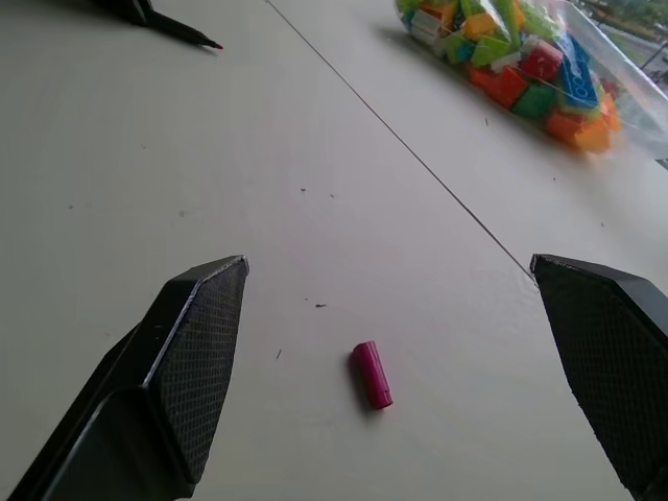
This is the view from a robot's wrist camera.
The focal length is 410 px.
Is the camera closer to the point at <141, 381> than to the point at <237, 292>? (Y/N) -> Y.
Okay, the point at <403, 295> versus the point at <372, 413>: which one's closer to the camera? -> point at <372, 413>
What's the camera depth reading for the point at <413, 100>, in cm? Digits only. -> 44.1
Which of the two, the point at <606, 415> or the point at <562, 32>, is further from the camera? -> point at <562, 32>
